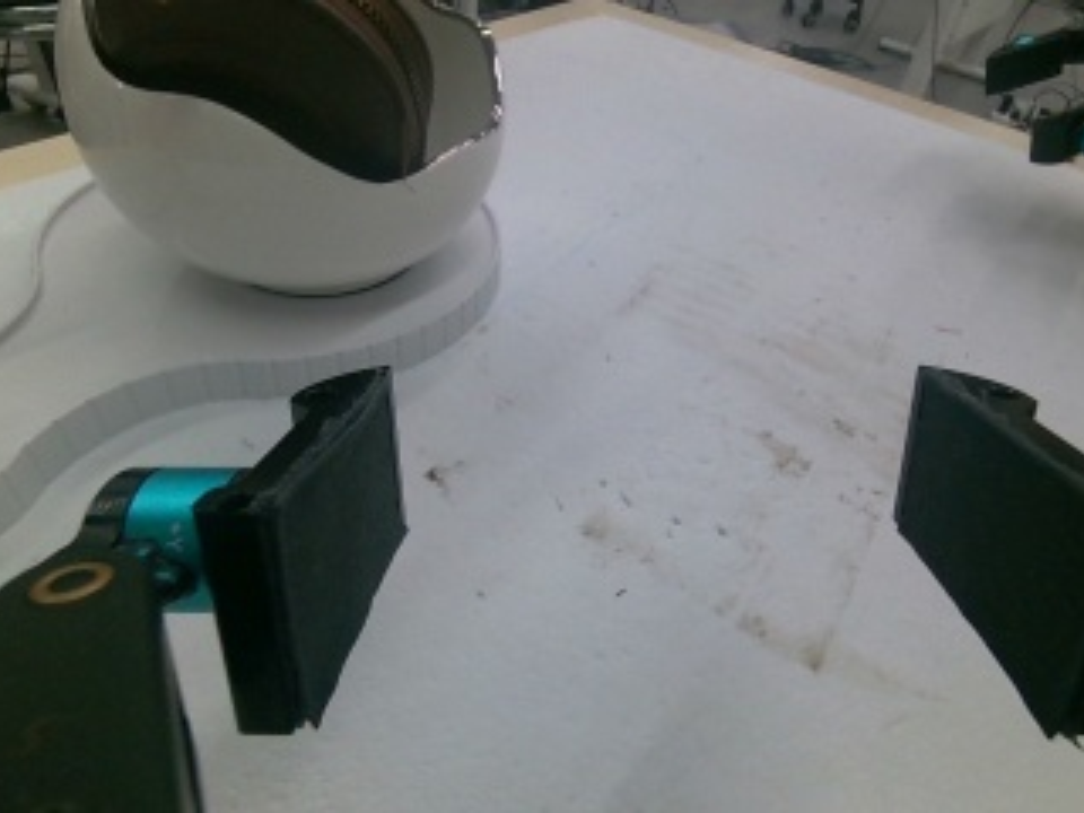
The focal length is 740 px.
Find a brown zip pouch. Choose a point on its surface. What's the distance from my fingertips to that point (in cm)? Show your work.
Where the fingertips would meet: at (649, 455), depth ≈ 11.4 cm
Brown zip pouch: at (313, 62), depth ≈ 18.7 cm
Ahead = object depth − fingertip depth = 18.7 − 11.4 = 7.3 cm
Right of the fingertips ≈ -8.0 cm
Down from the fingertips ≈ -9.6 cm
Total distance = √(ahead² + right² + down²) = √(7.3² + (-8.0)² + (-9.6)²) = 14.5 cm
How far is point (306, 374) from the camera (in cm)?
23.6
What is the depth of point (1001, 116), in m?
2.514
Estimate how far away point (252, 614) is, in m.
0.071
